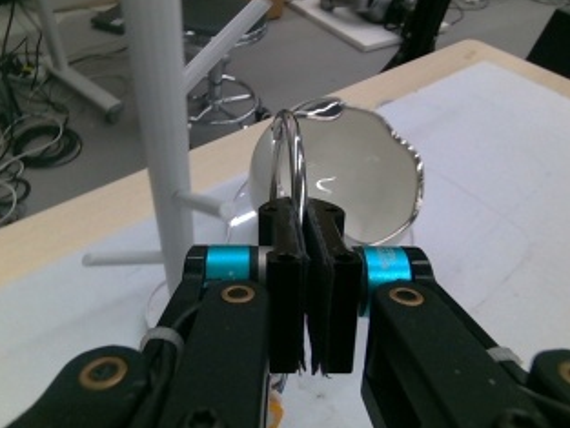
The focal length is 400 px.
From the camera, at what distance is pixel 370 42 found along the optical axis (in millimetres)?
2169

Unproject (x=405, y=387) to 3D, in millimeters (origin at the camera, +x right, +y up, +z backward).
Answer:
(18, -26, -62)

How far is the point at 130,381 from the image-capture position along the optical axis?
52 mm

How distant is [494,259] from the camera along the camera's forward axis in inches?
14.91

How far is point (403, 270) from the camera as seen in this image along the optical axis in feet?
0.275

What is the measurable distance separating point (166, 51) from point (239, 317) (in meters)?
0.119

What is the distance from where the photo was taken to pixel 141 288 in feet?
1.010

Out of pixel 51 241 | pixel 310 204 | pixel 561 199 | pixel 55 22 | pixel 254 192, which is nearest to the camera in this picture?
pixel 310 204

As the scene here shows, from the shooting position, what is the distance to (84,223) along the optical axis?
0.364 m

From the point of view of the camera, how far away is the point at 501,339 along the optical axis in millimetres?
322

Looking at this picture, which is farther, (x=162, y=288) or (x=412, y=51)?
(x=412, y=51)

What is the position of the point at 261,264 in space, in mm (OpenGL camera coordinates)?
(-5, -11, -85)

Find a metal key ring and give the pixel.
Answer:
(286, 155)

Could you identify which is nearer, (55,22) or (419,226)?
(419,226)

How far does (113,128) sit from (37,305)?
1.326m

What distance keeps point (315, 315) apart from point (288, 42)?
2.243m

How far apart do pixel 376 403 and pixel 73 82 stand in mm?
1758

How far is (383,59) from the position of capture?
2.118 metres
